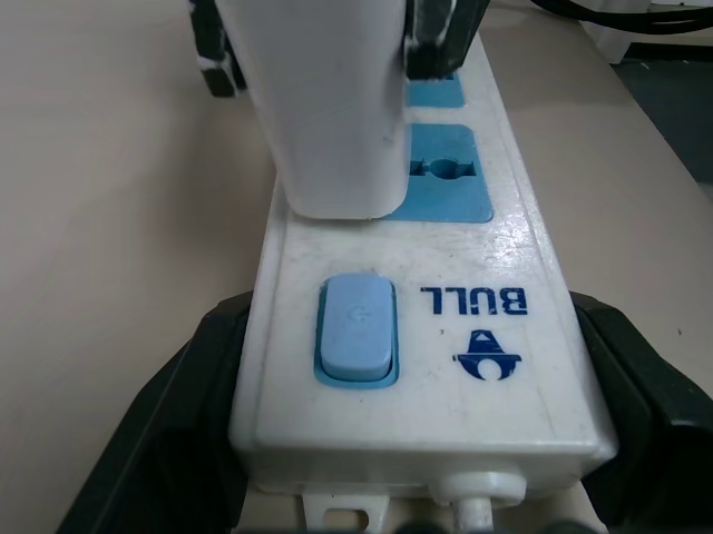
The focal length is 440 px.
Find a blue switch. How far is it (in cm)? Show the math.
Position in the image: (357, 329)
Opposite edges: (356, 273), (356, 387)
Apparent size = 387 - 273 = 114 px
True size ≈ 1.9 cm
Depth = focal length · true size / apparent size = 440 · 1.9 / 114 = 7.3 cm
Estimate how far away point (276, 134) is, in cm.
6.9
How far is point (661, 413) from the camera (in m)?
0.058
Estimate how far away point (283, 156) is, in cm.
7.4
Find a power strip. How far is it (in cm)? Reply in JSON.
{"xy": [423, 335], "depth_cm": 7.2}
